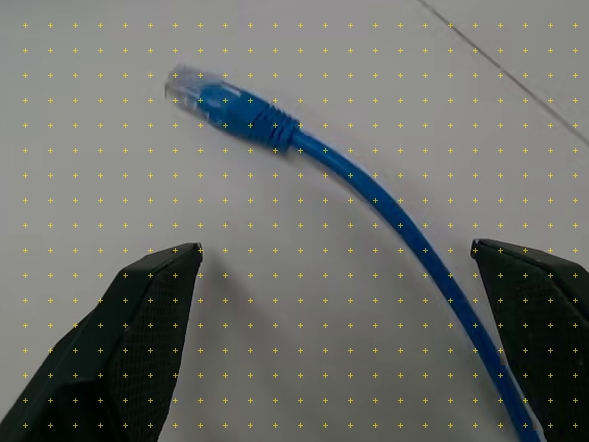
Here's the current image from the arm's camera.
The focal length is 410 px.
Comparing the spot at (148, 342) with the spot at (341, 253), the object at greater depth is the spot at (341, 253).
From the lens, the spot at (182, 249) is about 9 centimeters away.
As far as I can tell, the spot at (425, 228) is 12 centimeters from the camera.
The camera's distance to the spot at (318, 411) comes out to 11 centimeters.
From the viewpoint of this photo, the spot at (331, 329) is 11 centimeters away.
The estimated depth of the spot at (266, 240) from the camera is 12 centimeters.
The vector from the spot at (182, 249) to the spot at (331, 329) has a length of 5 centimeters.
